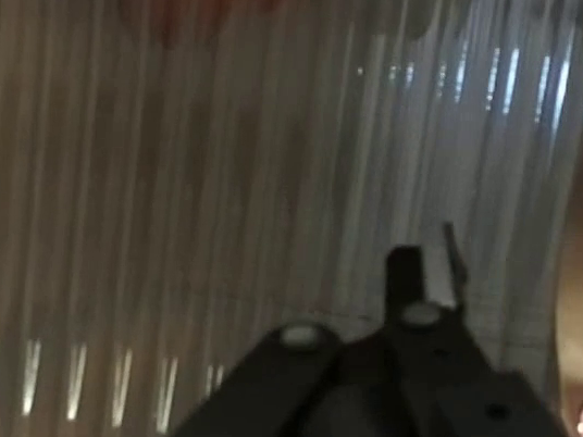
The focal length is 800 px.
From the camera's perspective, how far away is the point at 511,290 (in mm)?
186

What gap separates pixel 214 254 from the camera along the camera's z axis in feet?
0.663

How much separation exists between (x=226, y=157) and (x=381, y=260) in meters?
0.045

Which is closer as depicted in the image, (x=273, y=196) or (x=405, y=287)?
(x=405, y=287)

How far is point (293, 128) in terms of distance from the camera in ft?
0.634

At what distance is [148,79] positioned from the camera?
0.653 ft

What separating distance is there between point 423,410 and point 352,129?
0.318 ft

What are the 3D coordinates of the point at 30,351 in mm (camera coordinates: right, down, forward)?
(-65, 33, 215)

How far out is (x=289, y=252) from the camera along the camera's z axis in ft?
0.650

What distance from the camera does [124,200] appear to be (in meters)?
0.204

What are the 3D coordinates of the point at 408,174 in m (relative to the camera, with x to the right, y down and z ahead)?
(0.028, -0.011, 0.189)

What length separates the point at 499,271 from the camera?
0.186 metres

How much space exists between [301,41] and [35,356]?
104 mm

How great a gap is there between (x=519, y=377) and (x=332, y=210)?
9.8 cm

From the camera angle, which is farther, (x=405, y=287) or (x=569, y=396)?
(x=569, y=396)

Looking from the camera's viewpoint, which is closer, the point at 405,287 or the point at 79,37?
the point at 405,287

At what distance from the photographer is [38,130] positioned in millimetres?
206

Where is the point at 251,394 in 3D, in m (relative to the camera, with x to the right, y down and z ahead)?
(-0.005, 0.023, 0.108)

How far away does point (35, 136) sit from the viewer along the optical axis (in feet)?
0.676

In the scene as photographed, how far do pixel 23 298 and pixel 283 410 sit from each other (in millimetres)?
127

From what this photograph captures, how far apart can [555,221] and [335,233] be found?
2.08 inches
